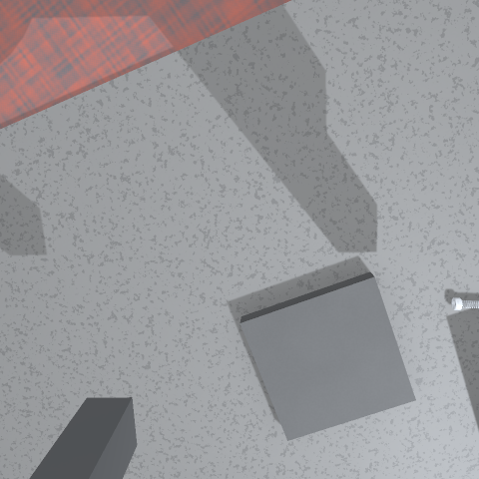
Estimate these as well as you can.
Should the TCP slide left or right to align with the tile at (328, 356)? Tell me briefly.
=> It's right for the tile at (328, 356).
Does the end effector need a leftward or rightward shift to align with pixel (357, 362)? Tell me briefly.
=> For pixel (357, 362), it's right.
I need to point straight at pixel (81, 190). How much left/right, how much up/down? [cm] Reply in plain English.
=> 8.1 centimetres to the left and 5.8 centimetres up in the end effector's frame.
